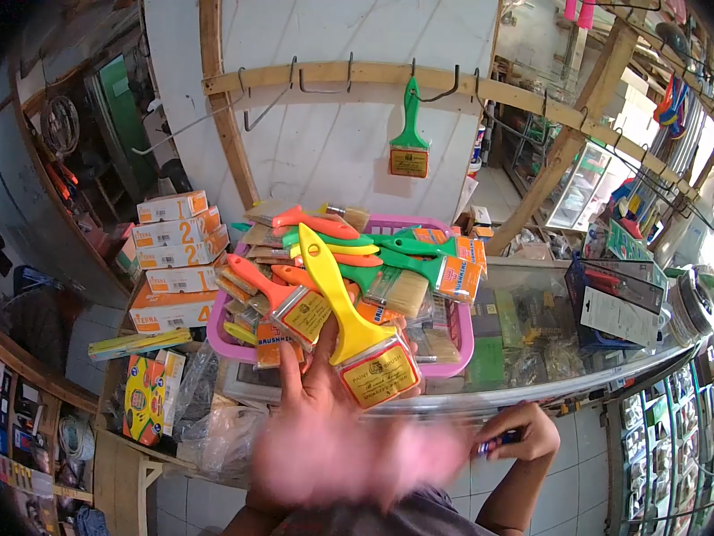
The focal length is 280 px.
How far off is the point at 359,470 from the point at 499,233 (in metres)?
0.701

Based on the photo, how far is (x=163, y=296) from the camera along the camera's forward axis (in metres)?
0.562

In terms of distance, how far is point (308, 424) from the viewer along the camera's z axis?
0.717 feet

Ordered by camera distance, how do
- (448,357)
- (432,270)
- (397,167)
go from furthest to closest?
(397,167)
(432,270)
(448,357)

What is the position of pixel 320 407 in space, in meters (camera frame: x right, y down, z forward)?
(-0.037, 0.137, 0.245)

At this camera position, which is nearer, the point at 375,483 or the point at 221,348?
the point at 375,483

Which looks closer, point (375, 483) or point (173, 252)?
point (375, 483)

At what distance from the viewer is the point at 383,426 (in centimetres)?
23.0

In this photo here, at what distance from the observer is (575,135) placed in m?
0.379

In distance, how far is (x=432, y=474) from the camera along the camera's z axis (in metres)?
0.217

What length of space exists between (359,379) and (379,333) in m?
0.051

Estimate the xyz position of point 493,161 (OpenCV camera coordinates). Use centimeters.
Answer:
(168.2, -134.1, 293.8)

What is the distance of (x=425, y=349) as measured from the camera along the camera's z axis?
1.174ft

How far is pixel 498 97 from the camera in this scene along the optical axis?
1.202ft

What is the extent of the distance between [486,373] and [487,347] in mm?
70

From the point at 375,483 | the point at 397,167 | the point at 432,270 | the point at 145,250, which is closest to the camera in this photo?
the point at 375,483

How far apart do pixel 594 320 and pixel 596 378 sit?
154mm

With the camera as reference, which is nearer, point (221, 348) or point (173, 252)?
point (221, 348)

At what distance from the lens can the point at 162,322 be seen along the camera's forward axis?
52.2 centimetres

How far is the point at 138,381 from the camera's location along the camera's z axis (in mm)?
418

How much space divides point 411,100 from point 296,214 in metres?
0.267

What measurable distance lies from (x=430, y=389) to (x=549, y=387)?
304 millimetres

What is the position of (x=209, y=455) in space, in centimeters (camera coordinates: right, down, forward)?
(-29.4, 36.6, 38.8)
